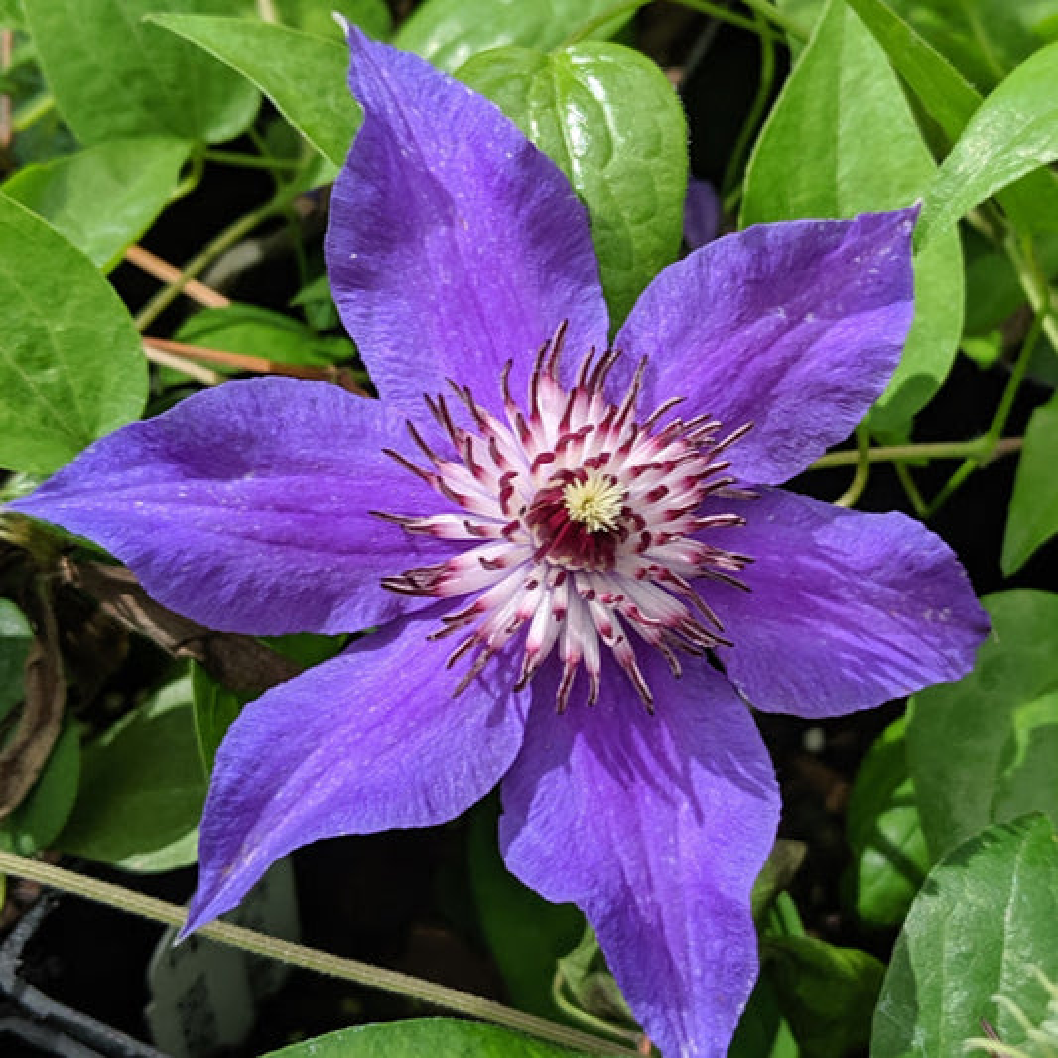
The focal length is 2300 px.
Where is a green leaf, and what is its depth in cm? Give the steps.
Pixel: (602, 147)
Edges: (542, 52), (667, 263)
Span in the image = sqrt((667 - 542)^2 + (263 - 52)^2) = 245 px
Actual span ≈ 3.4 cm
Distance = focal length * actual span / span in the image = 2300 * 3.4 / 245 = 31.9 cm
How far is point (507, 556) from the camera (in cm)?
29.3
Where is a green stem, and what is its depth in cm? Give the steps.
Pixel: (922, 451)
Edges: (808, 467), (1021, 443)
Span in the image = sqrt((1021 - 808)^2 + (467 - 443)^2) = 214 px
Actual span ≈ 3.4 cm
Distance = focal length * actual span / span in the image = 2300 * 3.4 / 214 = 36.5 cm
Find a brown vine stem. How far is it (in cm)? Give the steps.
Pixel: (175, 276)
Edges: (126, 251), (227, 306)
Span in the image = sqrt((227 - 126)^2 + (306 - 251)^2) = 115 px
Actual span ≈ 2.0 cm
Distance = focal length * actual span / span in the image = 2300 * 2.0 / 115 = 40.0 cm
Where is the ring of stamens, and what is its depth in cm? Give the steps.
Pixel: (574, 525)
Edges: (388, 449), (741, 584)
Span in the image = sqrt((741 - 388)^2 + (584 - 449)^2) = 378 px
Actual span ≈ 4.8 cm
Distance = focal length * actual span / span in the image = 2300 * 4.8 / 378 = 29.2 cm
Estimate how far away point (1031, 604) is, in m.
0.348
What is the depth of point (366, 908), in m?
0.414
